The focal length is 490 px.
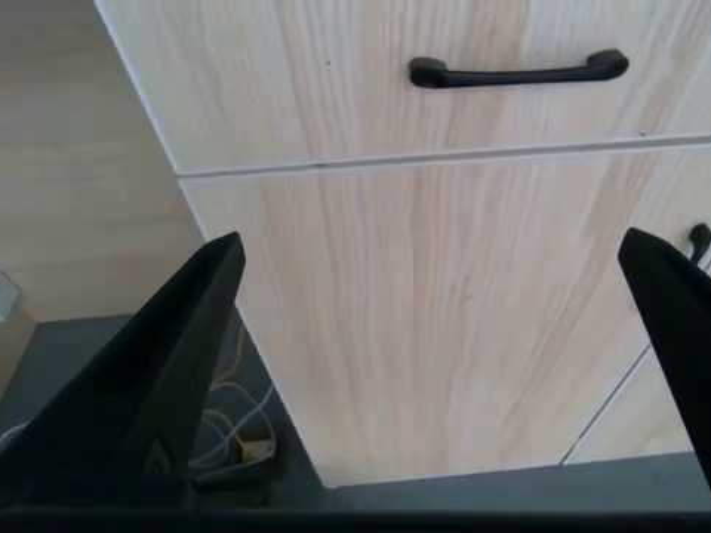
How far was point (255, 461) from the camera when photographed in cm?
101.3

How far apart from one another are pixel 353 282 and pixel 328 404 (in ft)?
0.832

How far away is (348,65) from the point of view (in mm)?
305

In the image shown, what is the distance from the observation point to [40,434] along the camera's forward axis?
70 mm

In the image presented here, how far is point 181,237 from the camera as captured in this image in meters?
1.023

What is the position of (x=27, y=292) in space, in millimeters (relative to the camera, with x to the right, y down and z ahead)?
(-740, 59, 1154)

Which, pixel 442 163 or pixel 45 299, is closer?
pixel 442 163

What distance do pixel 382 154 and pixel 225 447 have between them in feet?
2.834

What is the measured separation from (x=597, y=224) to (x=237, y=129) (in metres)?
0.294

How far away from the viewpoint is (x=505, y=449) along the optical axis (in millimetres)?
788

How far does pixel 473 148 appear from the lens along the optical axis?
1.141ft

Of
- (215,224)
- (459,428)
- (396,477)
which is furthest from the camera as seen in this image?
(396,477)

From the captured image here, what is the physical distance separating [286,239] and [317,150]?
9.1cm

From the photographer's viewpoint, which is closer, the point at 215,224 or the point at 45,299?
the point at 215,224

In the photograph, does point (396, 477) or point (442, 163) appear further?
point (396, 477)

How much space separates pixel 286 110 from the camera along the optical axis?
32.8 centimetres

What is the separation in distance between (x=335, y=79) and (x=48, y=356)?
3.728 ft

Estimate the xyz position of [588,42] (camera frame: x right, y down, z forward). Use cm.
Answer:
(15.1, -14.6, 29.8)

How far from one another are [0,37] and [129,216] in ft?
1.152

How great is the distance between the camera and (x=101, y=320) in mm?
1203

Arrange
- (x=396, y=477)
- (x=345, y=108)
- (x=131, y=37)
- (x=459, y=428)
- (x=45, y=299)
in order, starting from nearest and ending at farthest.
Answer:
(x=131, y=37), (x=345, y=108), (x=459, y=428), (x=396, y=477), (x=45, y=299)

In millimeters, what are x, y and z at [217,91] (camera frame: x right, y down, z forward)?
(-87, -111, 312)

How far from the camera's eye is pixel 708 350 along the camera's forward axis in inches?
3.24
